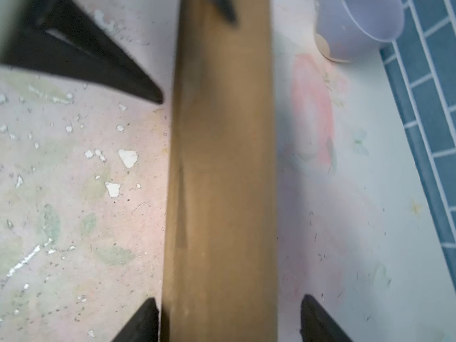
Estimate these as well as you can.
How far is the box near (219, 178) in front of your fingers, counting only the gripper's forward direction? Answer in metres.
0.027 metres
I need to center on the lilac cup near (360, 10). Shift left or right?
right
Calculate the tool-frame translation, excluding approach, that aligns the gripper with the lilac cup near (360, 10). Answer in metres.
right by 0.211 metres / up by 0.153 metres
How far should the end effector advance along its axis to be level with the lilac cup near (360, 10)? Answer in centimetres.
35.5 centimetres
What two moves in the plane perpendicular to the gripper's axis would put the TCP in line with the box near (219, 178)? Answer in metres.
left by 0.001 metres / up by 0.044 metres
